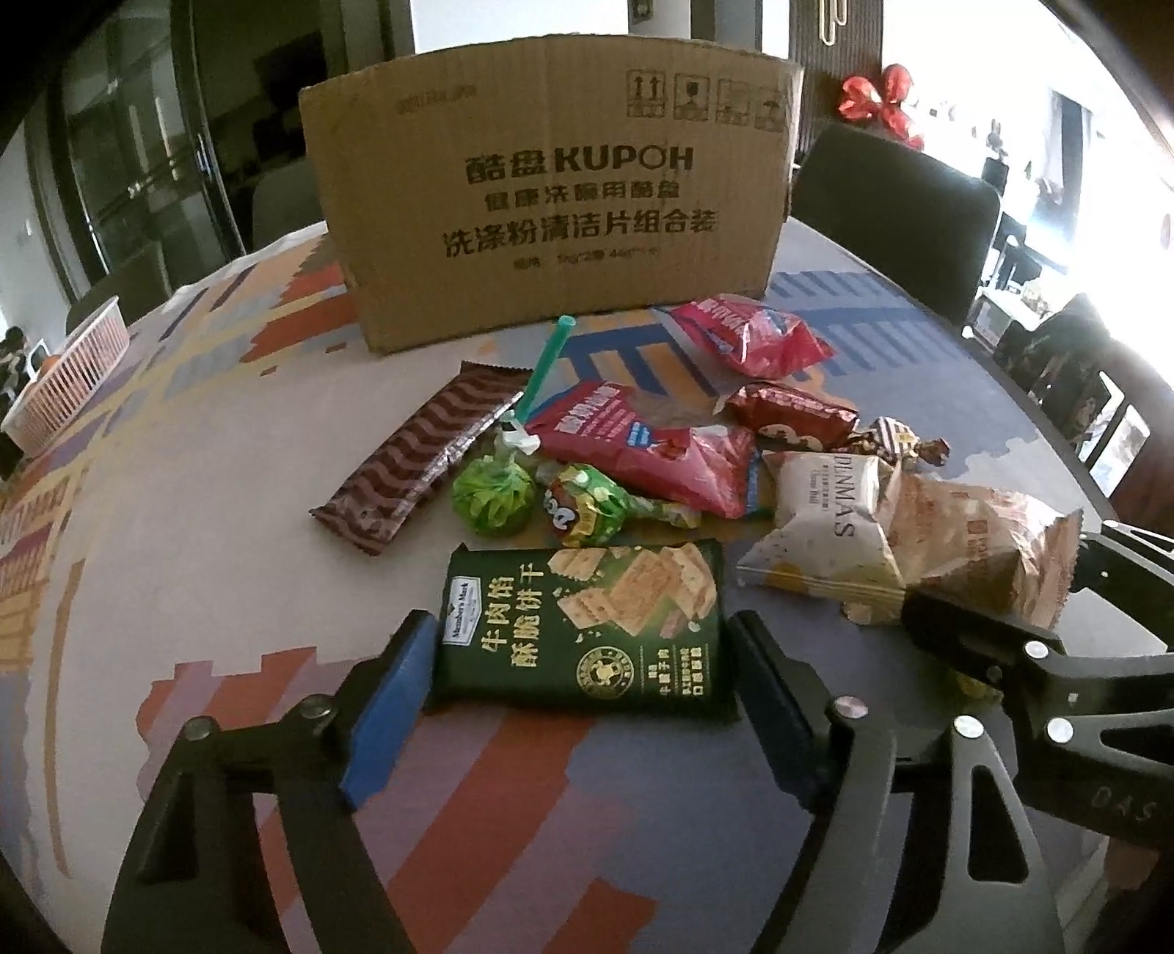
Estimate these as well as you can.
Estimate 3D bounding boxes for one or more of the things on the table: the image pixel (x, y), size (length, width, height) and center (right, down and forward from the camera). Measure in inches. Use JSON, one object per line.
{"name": "green lollipop", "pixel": [495, 495], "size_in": [0.9, 0.7, 1.0], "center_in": [-1.1, 0.4, 5.4]}

